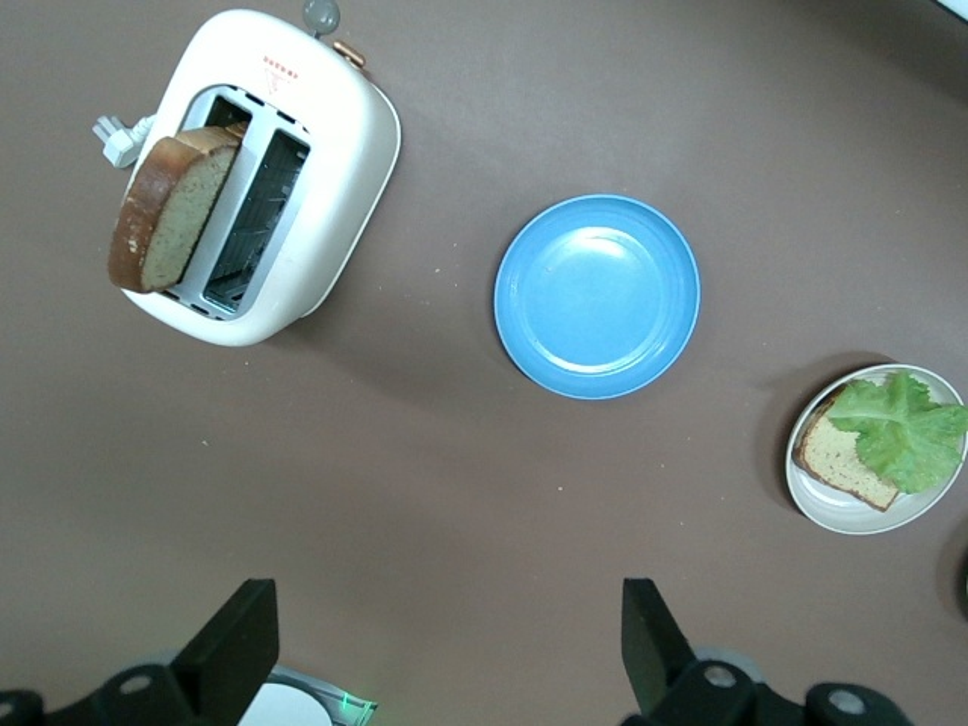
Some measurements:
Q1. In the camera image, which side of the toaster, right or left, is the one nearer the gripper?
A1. Right.

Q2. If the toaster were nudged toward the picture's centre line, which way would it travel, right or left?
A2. Right.

